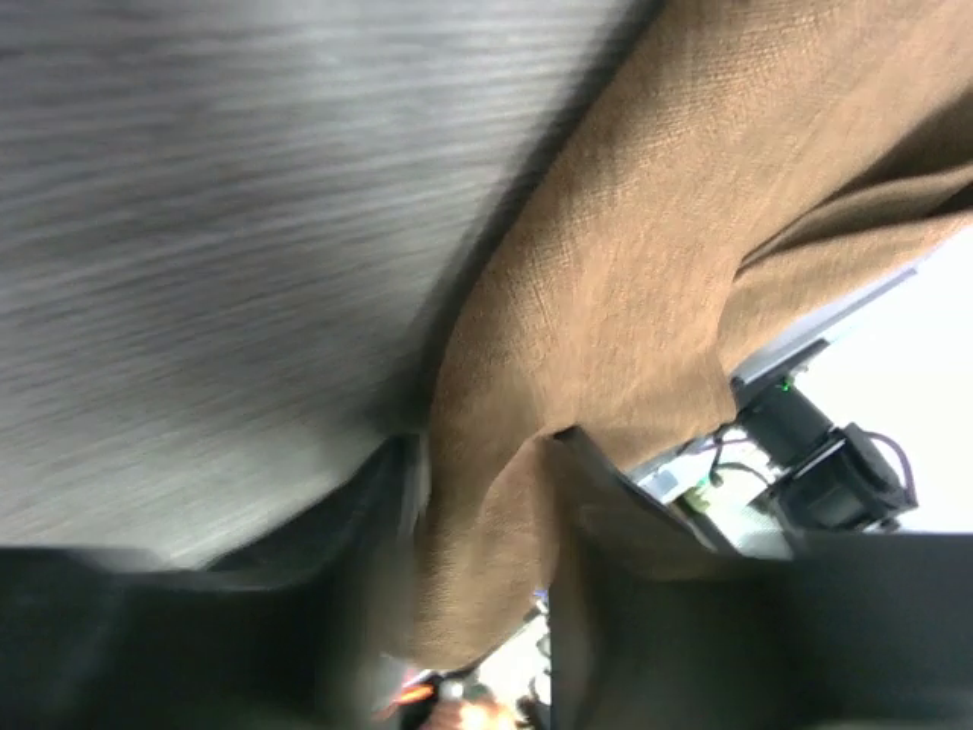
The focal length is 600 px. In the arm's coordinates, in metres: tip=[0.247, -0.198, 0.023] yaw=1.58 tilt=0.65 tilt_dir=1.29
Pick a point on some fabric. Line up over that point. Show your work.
Fabric: at (776, 152)
Spot straight below the gripper: (474, 441)
Error right in the image: about 0.087 m
Error up in the image: about 0.045 m
Image right, in the arm's axes = (cos(yaw), sin(yaw)) = (cos(1.58), sin(1.58)) = (-0.009, 1.000)
Image up, in the arm's axes = (-sin(yaw), cos(yaw)) = (-1.000, -0.009)
Move = error right * image right + error up * image up = 0.087 * (-0.009, 1.000) + 0.045 * (-1.000, -0.009) = (-0.046, 0.087) m
Goal = tip + move = (0.247, -0.198) + (-0.046, 0.087) = (0.201, -0.111) m
Length of the move = sqrt((-0.046)^2 + 0.087^2) = 0.098 m
Lined up before moving (within 0.02 m)? 0.098 >= 0.02, so no
